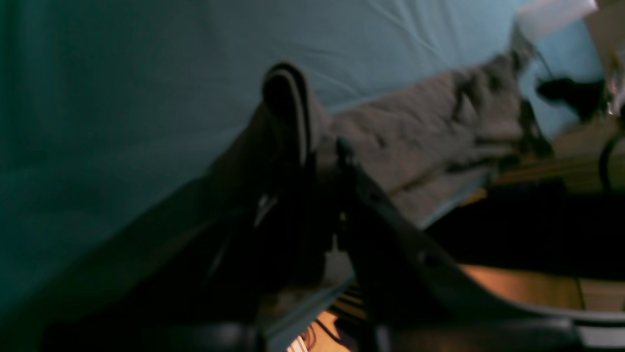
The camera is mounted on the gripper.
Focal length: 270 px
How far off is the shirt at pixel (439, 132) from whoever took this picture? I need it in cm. The shirt at pixel (439, 132) sits about 33.9 cm away.
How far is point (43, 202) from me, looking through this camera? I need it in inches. About 6.2 in.
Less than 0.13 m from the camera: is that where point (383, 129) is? Nope
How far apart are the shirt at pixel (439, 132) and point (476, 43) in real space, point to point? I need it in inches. Straight line: 8.3 in.
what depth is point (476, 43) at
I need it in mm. Close to 429 mm.
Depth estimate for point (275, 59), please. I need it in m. 0.250 m, roughly.
